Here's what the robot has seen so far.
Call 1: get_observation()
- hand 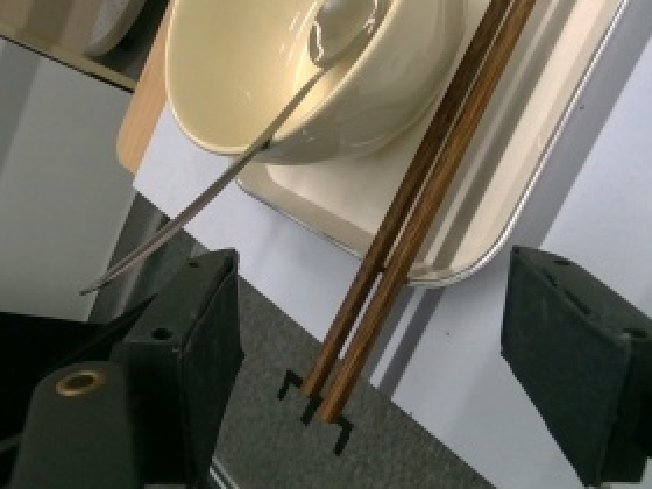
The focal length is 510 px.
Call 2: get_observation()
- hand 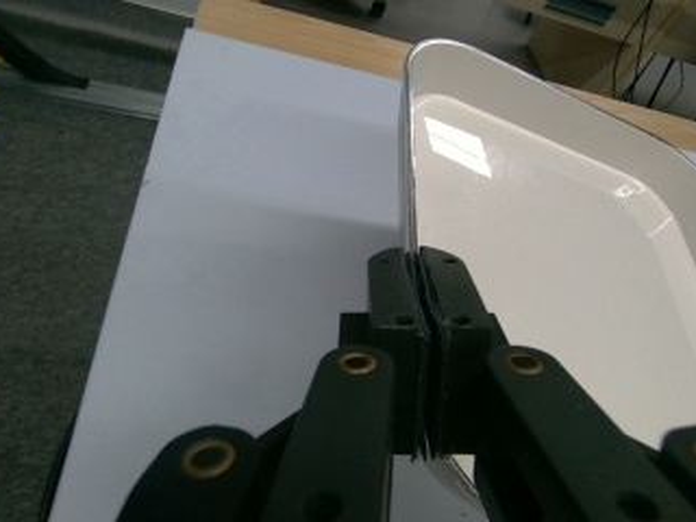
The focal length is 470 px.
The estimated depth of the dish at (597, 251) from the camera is 18.0 centimetres.
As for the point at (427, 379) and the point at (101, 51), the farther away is the point at (101, 51).
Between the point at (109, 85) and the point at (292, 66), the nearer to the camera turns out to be the point at (292, 66).
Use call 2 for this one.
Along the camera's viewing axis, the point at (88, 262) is 85.1 centimetres out.
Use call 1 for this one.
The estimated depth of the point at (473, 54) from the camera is 16.5 centimetres.
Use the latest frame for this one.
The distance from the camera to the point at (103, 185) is 95.7 centimetres.
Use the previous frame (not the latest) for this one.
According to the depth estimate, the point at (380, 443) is 87.8 centimetres from the camera.
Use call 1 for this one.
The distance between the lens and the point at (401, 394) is 18.5 centimetres.
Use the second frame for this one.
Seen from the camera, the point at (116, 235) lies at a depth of 89.8 centimetres.
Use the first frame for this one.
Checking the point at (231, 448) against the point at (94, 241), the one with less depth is the point at (231, 448).
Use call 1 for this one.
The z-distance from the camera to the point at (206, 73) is 20.9 centimetres.
